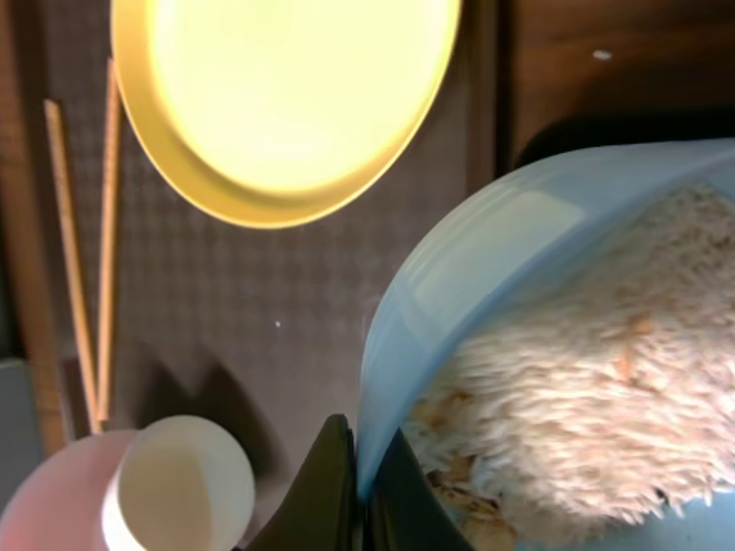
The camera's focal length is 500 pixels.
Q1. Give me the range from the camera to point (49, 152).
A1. Around 0.324 m.

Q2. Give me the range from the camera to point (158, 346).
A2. Around 0.313 m.

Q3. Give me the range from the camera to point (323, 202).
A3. Around 0.225 m.

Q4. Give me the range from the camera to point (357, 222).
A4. Around 0.236 m.

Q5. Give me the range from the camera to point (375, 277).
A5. Around 0.236 m.

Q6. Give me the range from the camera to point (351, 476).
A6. Around 0.073 m.

